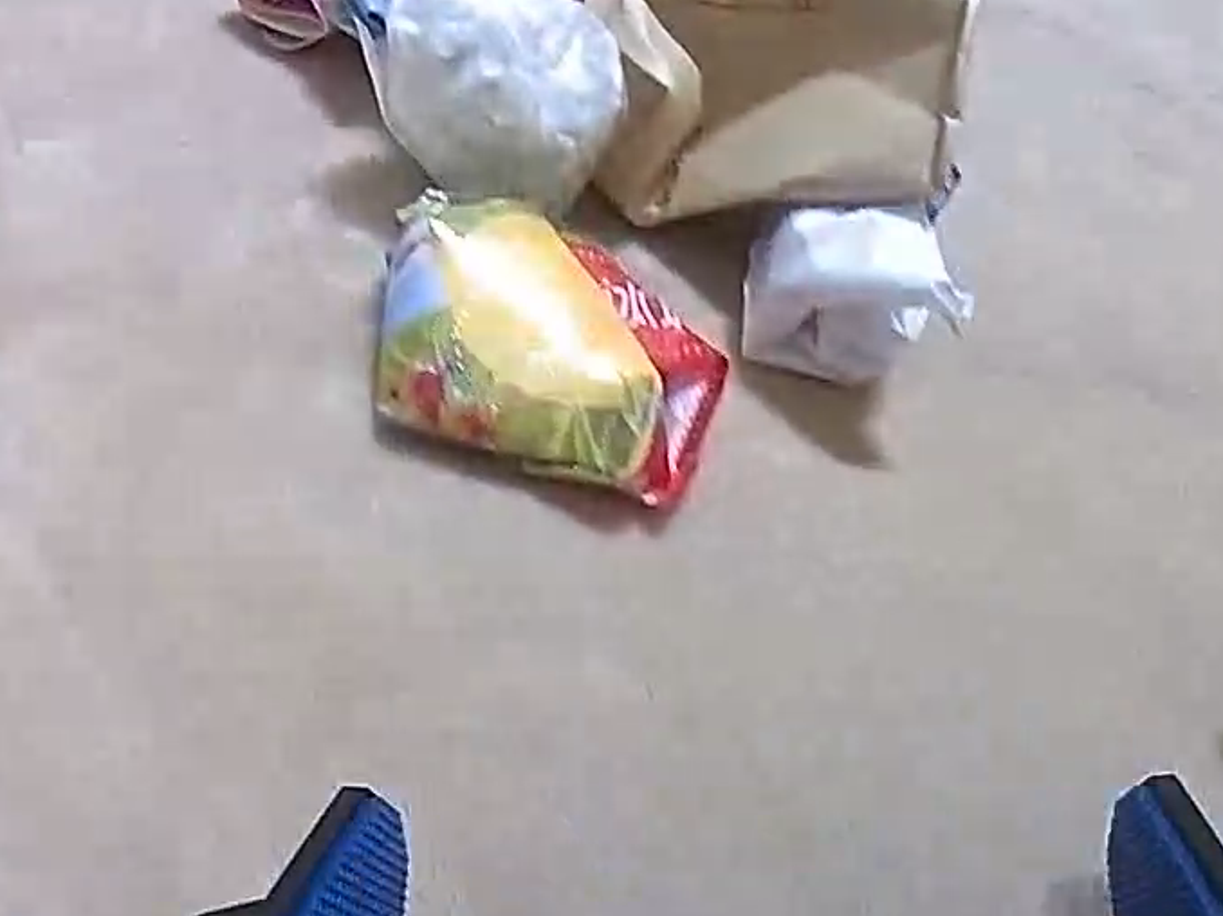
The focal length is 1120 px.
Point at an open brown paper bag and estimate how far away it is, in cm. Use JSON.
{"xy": [796, 83], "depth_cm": 22.2}
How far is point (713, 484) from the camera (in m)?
0.216
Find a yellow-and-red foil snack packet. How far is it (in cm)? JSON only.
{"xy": [552, 357], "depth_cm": 19.1}
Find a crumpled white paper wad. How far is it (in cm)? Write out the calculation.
Position in the image: (850, 289)
Edge pixels: (744, 298), (971, 298)
Apparent size = 971 − 744 = 227 px
Physical size ≈ 4.6 cm
Depth = focal length × physical size ÷ apparent size = 1120 × 4.6 ÷ 227 = 22.7 cm
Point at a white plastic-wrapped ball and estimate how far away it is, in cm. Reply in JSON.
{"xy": [498, 74], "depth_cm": 19.1}
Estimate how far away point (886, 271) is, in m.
0.211
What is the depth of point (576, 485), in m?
0.203
